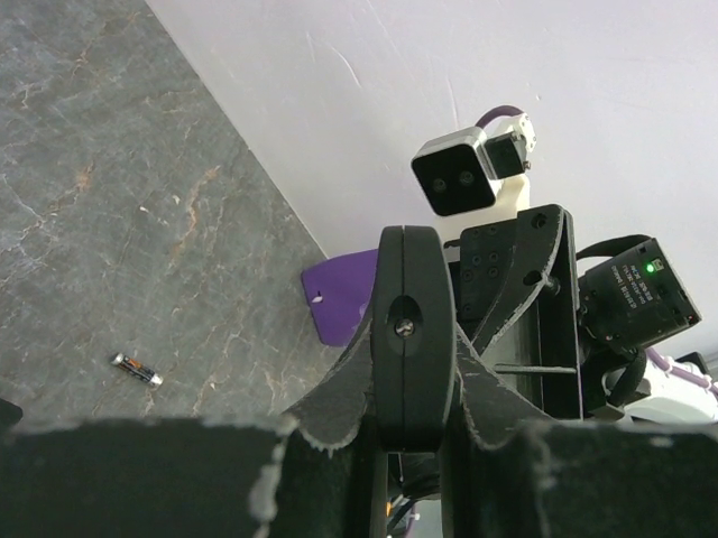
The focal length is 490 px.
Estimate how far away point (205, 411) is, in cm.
43.5
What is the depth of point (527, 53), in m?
0.625
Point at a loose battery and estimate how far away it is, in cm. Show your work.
Position in the image: (136, 369)
Edges: (113, 356), (161, 383)
Span in pixels = sqrt((161 - 113)^2 + (383 - 356)^2) = 55 px
Physical span ≈ 4.3 cm
Distance = focal length * physical span / span in pixels = 490 * 4.3 / 55 = 38.3 cm
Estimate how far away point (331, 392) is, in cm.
9.1
